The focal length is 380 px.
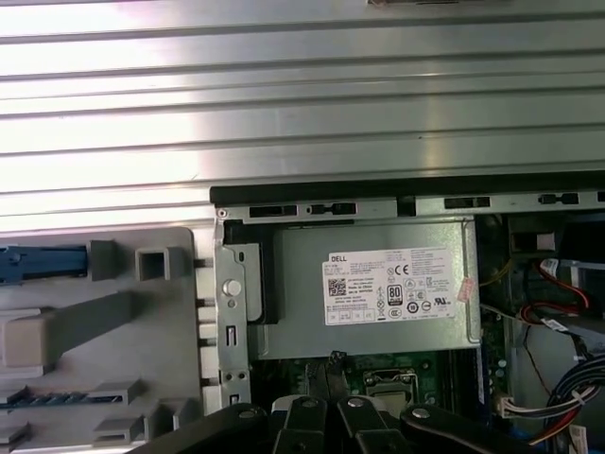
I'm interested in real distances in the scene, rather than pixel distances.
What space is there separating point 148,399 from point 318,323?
0.789ft

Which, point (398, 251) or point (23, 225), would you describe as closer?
point (398, 251)

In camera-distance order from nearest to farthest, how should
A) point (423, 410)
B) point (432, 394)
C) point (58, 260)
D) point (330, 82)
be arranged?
point (423, 410) < point (58, 260) < point (432, 394) < point (330, 82)

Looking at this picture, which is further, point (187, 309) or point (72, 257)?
point (187, 309)

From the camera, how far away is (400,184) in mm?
212

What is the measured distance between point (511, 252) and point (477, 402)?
0.188m

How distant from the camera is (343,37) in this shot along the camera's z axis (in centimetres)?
38.4

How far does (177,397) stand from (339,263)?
249mm

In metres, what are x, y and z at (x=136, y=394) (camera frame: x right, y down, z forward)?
(-0.158, 0.156, 0.357)

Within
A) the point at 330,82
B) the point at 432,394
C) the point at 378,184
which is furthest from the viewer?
the point at 330,82

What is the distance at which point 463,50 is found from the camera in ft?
1.267

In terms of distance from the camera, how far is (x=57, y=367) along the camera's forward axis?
1.185 feet

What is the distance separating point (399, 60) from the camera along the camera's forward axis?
385 millimetres

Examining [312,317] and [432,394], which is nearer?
[312,317]

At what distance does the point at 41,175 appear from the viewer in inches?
14.78

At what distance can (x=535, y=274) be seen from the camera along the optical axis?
335 millimetres

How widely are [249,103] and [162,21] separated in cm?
12.4

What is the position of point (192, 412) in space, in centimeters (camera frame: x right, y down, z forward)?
(-10.4, 17.3, 35.7)

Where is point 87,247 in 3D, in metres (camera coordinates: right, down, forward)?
(-0.190, 0.013, 0.330)

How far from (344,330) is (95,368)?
0.911 ft

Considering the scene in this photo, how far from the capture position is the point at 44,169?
14.79 inches

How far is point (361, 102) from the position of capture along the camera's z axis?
0.383 metres

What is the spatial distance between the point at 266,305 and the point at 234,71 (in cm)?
27.2
